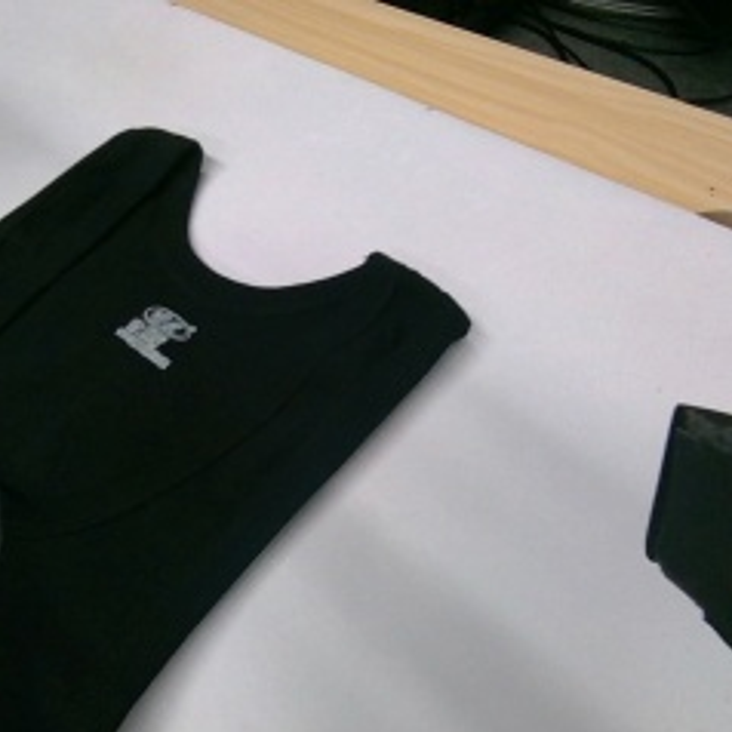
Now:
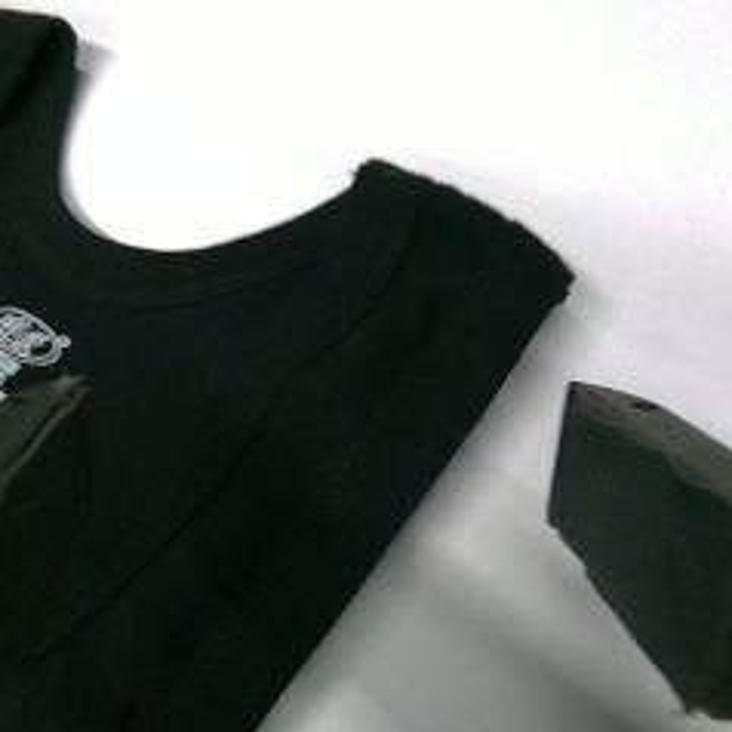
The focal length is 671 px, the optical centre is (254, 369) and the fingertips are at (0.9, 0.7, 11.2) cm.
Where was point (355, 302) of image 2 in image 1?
[359, 325]
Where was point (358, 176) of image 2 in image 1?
[367, 259]
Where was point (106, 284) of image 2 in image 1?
[218, 299]
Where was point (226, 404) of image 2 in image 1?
[286, 369]
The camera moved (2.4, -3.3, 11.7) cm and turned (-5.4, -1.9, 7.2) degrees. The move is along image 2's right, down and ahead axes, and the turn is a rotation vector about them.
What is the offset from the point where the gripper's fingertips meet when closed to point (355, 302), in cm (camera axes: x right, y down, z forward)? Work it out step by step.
Same point in image 1: (359, 325)
Lens distortion: small
Without the rotation = (359, 325) rotated by (5.4, 1.9, -7.2) degrees = (373, 246)
Parallax in y = 246 - 302 = -56 px
Pixels from centre = 246 - 369 = -123 px
Depth = (focal length × move down - pixels from centre × move ahead) / parallax = (671 × (-3.3) - (-123) × 11.7) / (-56) = (-2214.3 - (-1439.1)) / (-56) = -775.2 / (-56) = 13.8 cm
Right of the camera = (x - centre x) × depth / focal length = (355 - 254) × 13.8 / 671 = 2.1 cm
Down from the camera = (y - centre y) × depth / focal length = (302 - 369) × 13.8 / 671 = -1.4 cm
Offset = (right, down, depth) - fingertips = (2.1, -1.4, 13.8) - (0.9, 0.7, 11.2) = (1.2, -2.1, 2.6) cm
Would closing now pinch that exact spot? no
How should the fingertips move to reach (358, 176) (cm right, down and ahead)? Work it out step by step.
Same point in image 1: (367, 259)
Lens distortion: small
Without the rotation = (367, 259) rotated by (5.4, 1.9, -7.2) degrees = (373, 177)
Parallax in x = 373 - 358 = 15 px
Pixels from centre = 373 - 254 = 119 px
Depth = (focal length × move right - pixels from centre × move ahead) / parallax = (671 × 2.4 - 119 × 11.7) / 15 = (1610.4 - 1392.3) / 15 = 218.1 / 15 = 14.5 cm
Right of the camera = (x - centre x) × depth / focal length = (358 - 254) × 14.5 / 671 = 2.2 cm
Down from the camera = (y - centre y) × depth / focal length = (176 - 369) × 14.5 / 671 = -4.2 cm
Offset = (right, down, depth) - fingertips = (2.2, -4.2, 14.5) - (0.9, 0.7, 11.2) = (1.3, -4.9, 3.3) cm
Would closing now pinch that exact spot? no
